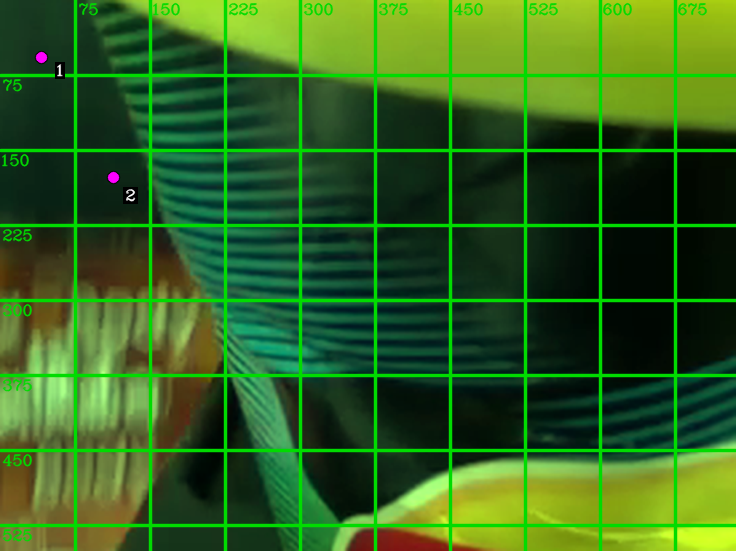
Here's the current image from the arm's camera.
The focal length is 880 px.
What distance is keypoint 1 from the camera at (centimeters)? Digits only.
41
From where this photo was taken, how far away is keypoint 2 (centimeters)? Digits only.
44
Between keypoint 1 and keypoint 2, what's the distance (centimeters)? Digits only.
7
